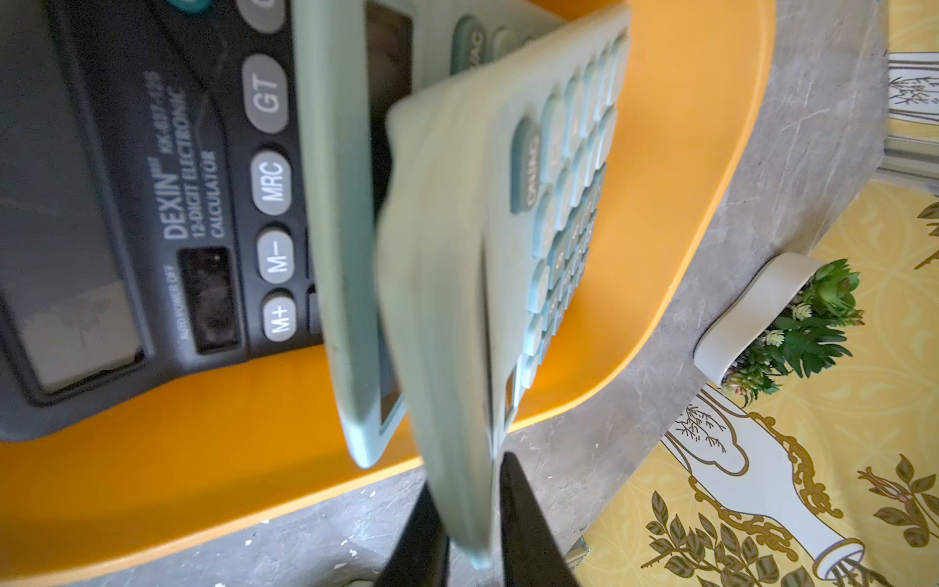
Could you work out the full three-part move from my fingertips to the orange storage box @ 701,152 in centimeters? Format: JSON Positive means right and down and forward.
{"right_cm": 9.4, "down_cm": -7.3, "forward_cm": 8.1}
